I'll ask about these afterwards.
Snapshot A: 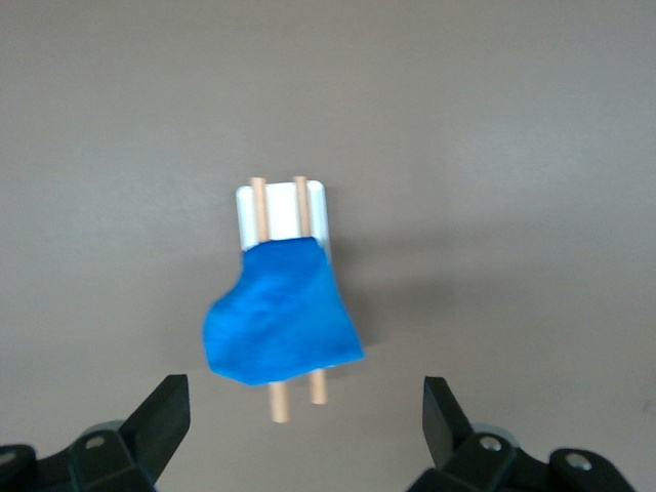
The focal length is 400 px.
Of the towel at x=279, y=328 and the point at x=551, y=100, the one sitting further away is the point at x=551, y=100.
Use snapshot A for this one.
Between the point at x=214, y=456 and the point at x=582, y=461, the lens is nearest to the point at x=582, y=461.
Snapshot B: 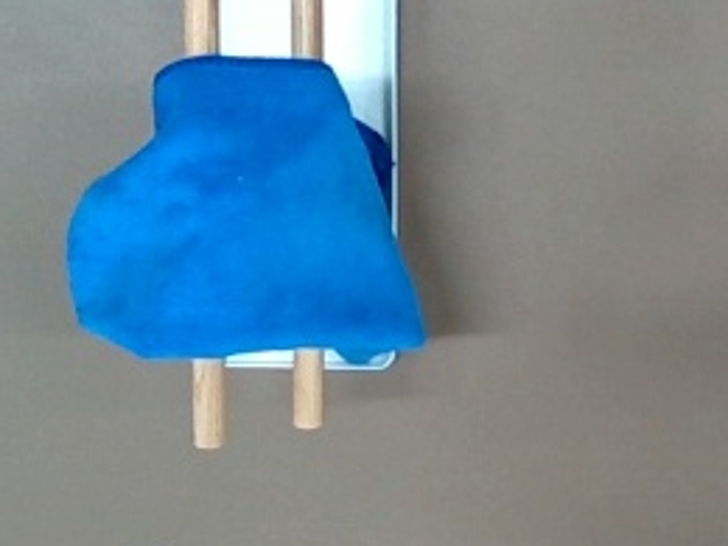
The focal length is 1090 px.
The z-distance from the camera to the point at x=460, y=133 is 613 mm.
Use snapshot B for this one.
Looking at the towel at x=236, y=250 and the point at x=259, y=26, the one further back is the point at x=259, y=26.
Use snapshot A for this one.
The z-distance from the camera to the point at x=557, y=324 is 556 mm.
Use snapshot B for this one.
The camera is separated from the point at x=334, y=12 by 598 mm.
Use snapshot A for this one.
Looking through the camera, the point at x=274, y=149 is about 498 mm away.
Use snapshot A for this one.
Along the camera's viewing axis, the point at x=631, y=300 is 564 mm out.
